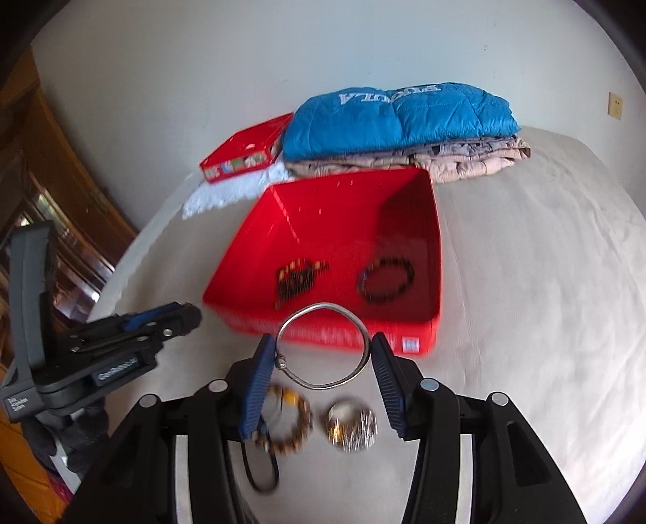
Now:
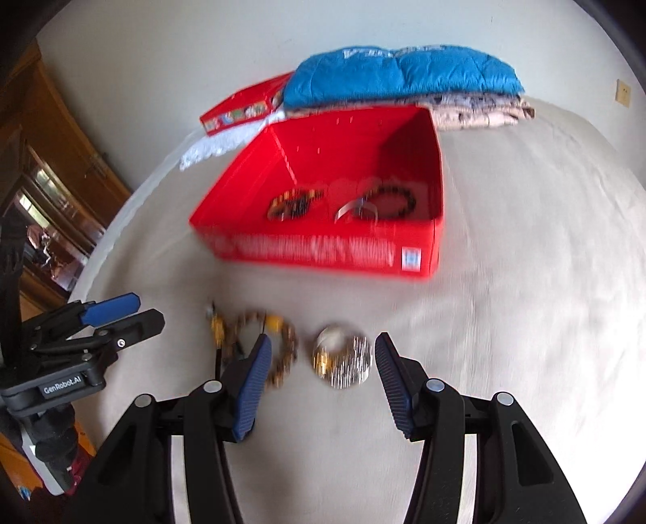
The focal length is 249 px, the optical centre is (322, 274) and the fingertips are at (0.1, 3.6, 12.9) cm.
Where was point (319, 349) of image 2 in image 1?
[331, 420]
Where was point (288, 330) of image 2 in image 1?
[303, 404]
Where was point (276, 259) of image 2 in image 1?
[288, 337]
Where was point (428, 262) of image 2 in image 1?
[425, 345]
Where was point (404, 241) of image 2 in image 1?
[404, 333]
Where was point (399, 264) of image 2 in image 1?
[400, 348]
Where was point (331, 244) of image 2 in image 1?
[339, 333]
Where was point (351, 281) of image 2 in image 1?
[357, 358]
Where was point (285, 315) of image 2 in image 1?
[301, 391]
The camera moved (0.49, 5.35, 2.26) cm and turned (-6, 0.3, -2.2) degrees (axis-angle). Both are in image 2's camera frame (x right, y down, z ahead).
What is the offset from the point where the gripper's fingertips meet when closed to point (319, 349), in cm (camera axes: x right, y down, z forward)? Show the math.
In image 1: (331, 420)
Lens distortion: too large to triangulate
Depth by eye ≈ 19.2 cm
Right of the camera ≈ -0.3 cm
Down from the camera ≈ 6.0 cm
Offset = (right, down, depth) - fingertips = (-0.3, 6.0, 19.2) - (0.1, 3.6, 12.9) = (-0.4, 2.4, 6.3) cm
Between the fingers? no
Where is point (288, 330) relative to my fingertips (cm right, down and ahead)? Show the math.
In image 1: (303, 404)
Lens distortion: too large to triangulate
Depth by eye ≈ 20.1 cm
Right of the camera ≈ -2.9 cm
Down from the camera ≈ 4.6 cm
Offset = (right, down, depth) - fingertips = (-2.9, 4.6, 20.1) - (0.1, 3.6, 12.9) = (-3.0, 1.0, 7.2) cm
Between the fingers? no
